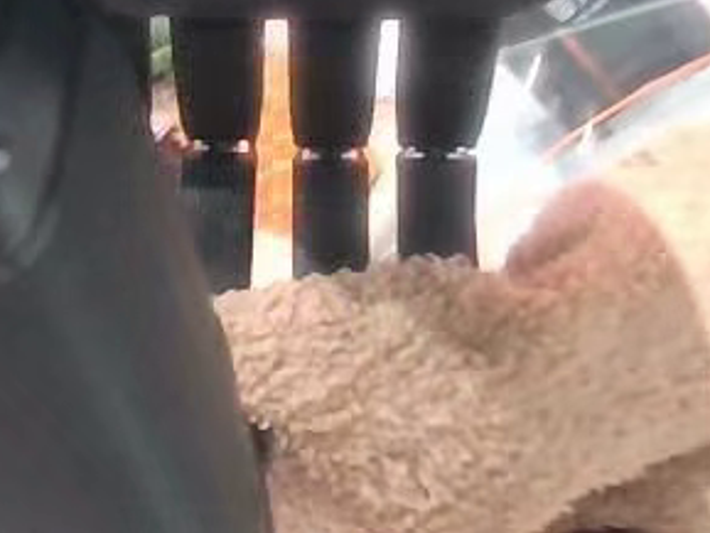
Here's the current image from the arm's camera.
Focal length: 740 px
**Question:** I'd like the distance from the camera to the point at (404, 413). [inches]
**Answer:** The camera is 3.1 inches from the point at (404, 413).

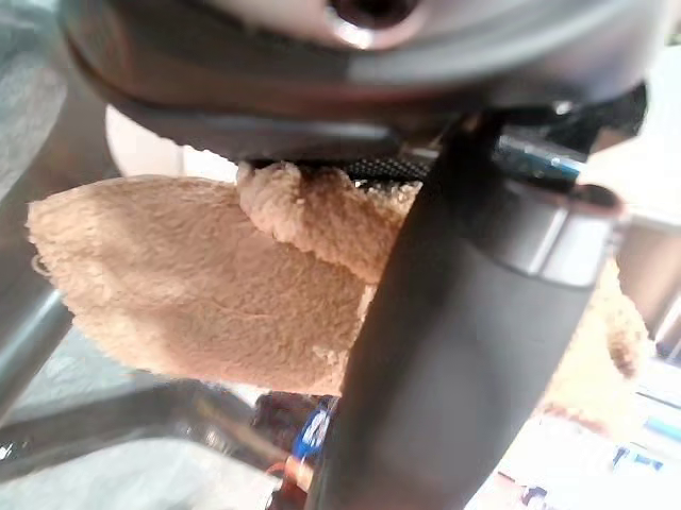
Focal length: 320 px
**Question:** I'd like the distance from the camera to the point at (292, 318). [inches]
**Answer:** The camera is 3.7 inches from the point at (292, 318).

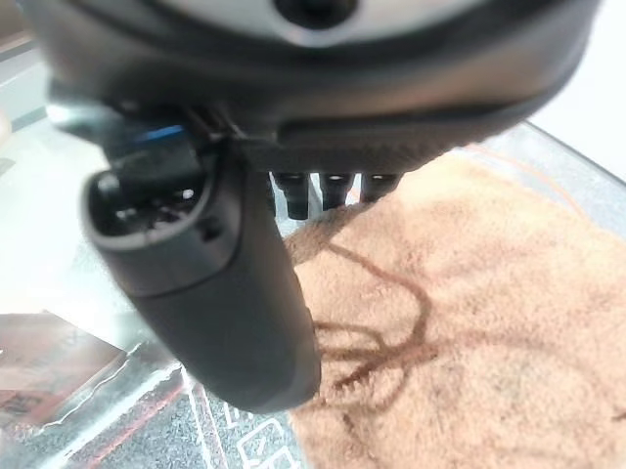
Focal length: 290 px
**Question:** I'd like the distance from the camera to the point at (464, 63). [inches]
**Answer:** The camera is 1.9 inches from the point at (464, 63).

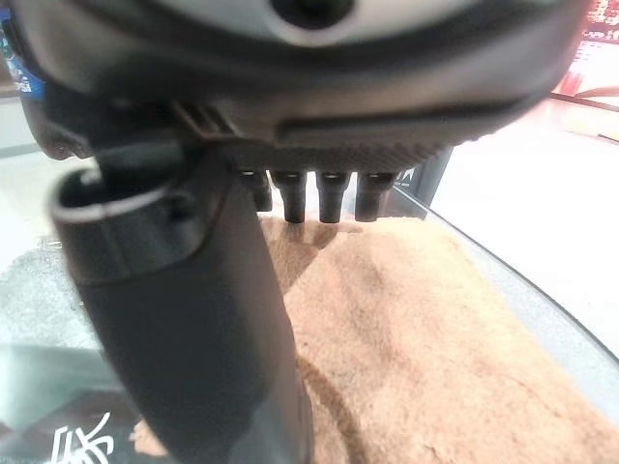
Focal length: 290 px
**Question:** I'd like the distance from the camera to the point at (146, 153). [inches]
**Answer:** The camera is 1.9 inches from the point at (146, 153).

